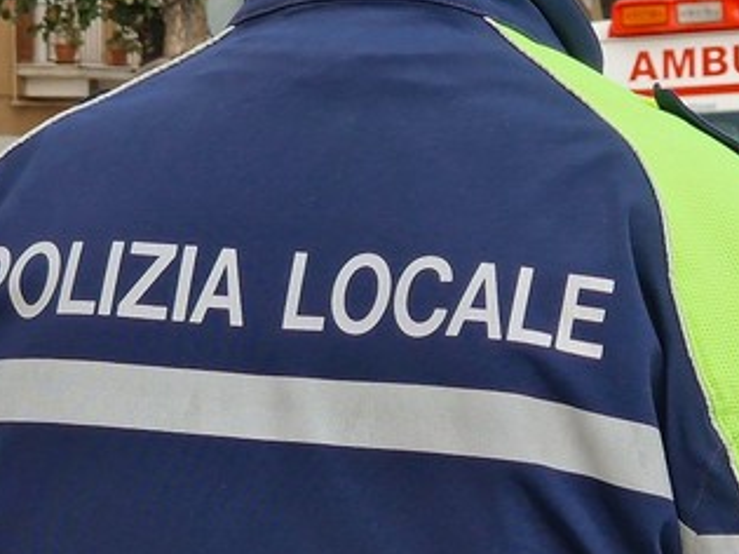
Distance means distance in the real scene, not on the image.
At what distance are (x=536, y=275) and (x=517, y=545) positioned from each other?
0.19 metres

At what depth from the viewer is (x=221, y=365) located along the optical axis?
1932 mm

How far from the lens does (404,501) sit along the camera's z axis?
1879 millimetres

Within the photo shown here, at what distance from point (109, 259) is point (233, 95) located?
0.51 feet

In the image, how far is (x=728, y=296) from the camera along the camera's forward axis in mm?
1875

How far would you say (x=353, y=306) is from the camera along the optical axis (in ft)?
6.27

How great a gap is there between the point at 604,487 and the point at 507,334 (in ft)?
0.40

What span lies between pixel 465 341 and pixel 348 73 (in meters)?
0.24

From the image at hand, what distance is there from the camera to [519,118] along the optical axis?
195 cm

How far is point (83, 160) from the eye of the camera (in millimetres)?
2027

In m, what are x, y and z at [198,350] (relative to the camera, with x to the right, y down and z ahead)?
(-0.12, 0.05, 1.94)

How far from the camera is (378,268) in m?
1.91

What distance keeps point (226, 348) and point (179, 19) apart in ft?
69.4

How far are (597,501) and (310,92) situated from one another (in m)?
0.37

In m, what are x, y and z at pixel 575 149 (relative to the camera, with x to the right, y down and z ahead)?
(0.15, -0.09, 1.93)

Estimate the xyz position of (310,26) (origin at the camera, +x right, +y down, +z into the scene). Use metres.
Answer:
(-0.04, -0.19, 2.05)

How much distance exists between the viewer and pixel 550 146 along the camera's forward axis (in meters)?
1.93

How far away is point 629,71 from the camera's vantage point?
1300 centimetres
